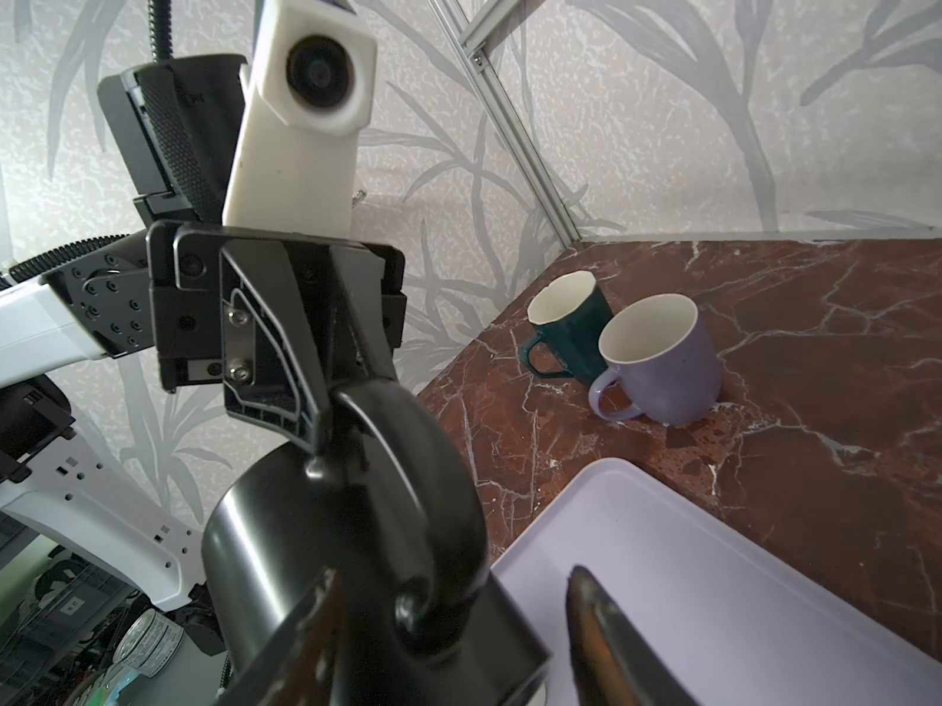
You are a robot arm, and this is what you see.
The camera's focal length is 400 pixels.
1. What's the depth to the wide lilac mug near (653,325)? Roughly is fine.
~399 mm
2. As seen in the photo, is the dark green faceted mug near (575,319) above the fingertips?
yes
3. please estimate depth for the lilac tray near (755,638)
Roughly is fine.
~241 mm
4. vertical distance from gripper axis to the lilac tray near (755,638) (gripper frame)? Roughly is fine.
down by 164 mm
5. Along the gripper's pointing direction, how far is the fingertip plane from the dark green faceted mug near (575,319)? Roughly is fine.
~330 mm
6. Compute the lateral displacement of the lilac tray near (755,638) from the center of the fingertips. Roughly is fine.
right by 185 mm
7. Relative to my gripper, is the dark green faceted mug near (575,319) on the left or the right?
right
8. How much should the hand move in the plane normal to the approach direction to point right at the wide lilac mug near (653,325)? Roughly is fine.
right by 202 mm, then down by 64 mm
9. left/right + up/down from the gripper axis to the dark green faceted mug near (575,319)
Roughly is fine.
right by 129 mm, then down by 67 mm
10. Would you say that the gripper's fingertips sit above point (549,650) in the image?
yes
